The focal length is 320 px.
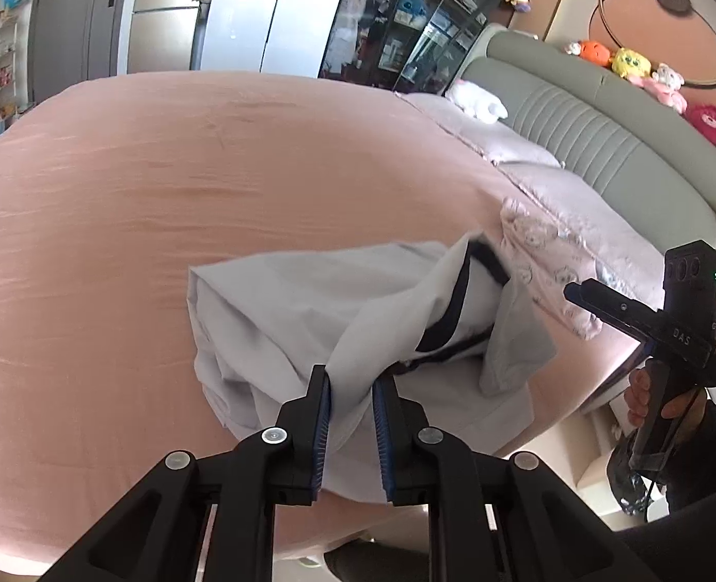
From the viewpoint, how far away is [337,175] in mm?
499

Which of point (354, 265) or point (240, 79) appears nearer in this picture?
point (354, 265)

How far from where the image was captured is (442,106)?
1.147 m

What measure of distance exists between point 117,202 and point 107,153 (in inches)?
7.47

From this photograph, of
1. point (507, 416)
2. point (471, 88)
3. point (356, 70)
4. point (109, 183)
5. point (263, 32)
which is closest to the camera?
point (507, 416)

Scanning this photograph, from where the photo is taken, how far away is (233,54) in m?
1.416

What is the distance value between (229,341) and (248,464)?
0.153 m

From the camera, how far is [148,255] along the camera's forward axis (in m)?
0.271

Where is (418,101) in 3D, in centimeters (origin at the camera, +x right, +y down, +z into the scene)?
(26.4, -81.2, 117.6)

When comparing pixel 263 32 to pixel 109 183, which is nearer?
pixel 109 183

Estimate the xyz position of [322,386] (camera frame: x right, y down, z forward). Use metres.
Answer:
(-0.012, 0.033, 0.106)

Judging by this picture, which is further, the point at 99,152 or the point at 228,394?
the point at 99,152

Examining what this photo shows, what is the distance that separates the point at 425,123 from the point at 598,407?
1.264 m

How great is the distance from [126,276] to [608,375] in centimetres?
63.0

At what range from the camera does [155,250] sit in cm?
27.8

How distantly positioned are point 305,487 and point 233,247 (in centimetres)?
29.3

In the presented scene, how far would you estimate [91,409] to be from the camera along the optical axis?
15.8 cm

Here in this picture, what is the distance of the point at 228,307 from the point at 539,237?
0.464 m

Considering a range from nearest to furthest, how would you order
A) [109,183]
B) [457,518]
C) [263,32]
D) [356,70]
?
1. [457,518]
2. [109,183]
3. [263,32]
4. [356,70]

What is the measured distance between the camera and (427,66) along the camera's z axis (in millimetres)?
1895

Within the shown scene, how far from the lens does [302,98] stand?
812 millimetres

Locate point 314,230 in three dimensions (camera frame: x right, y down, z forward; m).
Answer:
(-0.052, -0.073, 0.376)

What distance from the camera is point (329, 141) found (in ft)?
1.979
